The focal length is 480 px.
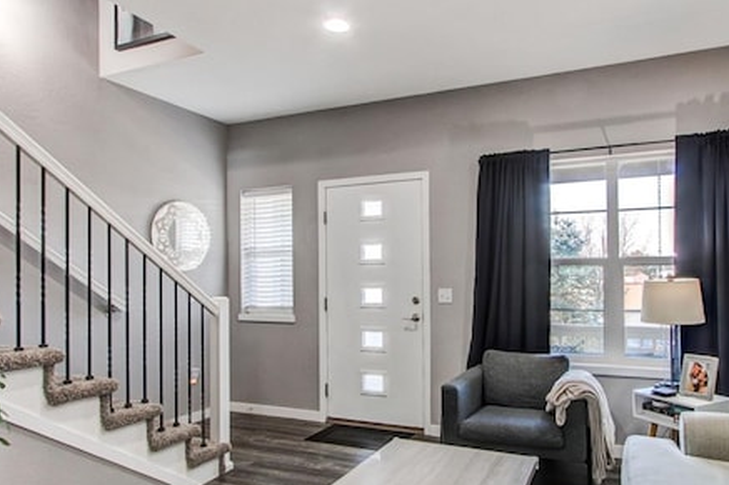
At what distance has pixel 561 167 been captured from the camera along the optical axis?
3425 mm

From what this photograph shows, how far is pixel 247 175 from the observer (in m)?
4.81

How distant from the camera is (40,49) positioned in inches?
138

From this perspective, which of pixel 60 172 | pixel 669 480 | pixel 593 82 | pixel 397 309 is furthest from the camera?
pixel 397 309

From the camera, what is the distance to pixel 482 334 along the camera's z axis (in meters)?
3.47

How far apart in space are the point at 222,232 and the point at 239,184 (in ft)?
1.61

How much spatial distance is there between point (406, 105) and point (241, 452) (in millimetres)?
2958

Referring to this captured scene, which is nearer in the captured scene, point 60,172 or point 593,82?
point 60,172

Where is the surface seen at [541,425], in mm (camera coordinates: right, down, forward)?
(1039, 1074, 2659)

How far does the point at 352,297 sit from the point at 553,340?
5.61 feet

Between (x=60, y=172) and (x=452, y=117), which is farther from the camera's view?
(x=452, y=117)

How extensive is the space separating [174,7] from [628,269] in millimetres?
3210

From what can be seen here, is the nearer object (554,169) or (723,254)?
(723,254)

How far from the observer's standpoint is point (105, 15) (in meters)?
3.88

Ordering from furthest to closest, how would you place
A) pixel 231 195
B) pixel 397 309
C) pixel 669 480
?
pixel 231 195 > pixel 397 309 > pixel 669 480

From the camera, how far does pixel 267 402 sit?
15.0 feet

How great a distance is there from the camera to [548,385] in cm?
302

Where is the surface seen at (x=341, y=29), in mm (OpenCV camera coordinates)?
(-113, -1240, 2963)

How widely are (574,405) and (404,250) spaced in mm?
1852

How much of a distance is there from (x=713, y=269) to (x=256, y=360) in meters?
3.82

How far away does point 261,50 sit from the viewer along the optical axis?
130 inches

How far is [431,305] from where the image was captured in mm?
3841

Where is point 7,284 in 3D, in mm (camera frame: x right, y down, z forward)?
(-2094, 264, 3187)
